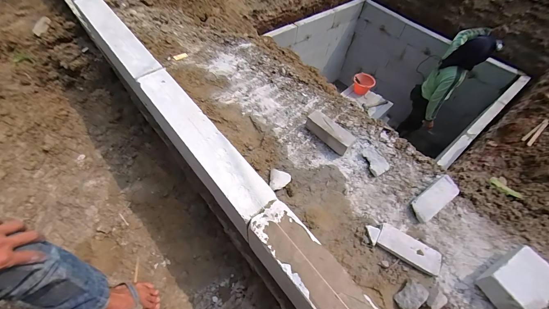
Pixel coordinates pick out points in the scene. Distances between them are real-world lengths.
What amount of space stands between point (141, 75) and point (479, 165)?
152.5 cm

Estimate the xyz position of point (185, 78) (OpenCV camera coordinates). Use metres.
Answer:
(-0.386, -0.332, 1.115)

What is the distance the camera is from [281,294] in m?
0.667

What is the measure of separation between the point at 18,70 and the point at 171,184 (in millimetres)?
1028

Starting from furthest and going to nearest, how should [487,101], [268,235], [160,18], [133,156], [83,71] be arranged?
[487,101], [160,18], [83,71], [133,156], [268,235]

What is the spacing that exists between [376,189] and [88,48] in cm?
141.7

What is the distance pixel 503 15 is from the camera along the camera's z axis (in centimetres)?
169.5

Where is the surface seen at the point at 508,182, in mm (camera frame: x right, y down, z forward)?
(1033, 126, 1133)

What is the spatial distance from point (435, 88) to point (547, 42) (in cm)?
62.2

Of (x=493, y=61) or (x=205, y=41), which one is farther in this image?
(x=493, y=61)

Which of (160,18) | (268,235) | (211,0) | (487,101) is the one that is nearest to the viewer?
(268,235)

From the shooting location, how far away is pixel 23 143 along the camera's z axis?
106.7 centimetres

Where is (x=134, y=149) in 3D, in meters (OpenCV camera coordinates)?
(-0.572, -0.021, 1.052)

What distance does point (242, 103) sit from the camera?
41.15 inches

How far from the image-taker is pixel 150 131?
106.4 cm

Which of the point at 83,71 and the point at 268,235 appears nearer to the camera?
the point at 268,235

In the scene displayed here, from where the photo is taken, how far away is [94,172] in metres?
1.002

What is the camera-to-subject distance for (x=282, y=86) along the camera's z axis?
112.4 centimetres

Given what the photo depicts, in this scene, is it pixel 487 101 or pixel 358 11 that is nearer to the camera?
pixel 487 101

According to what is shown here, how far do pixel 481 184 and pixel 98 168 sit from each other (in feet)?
5.008

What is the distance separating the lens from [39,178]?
99.8cm

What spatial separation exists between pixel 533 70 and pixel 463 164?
112.4cm

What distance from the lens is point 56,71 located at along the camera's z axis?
3.958ft
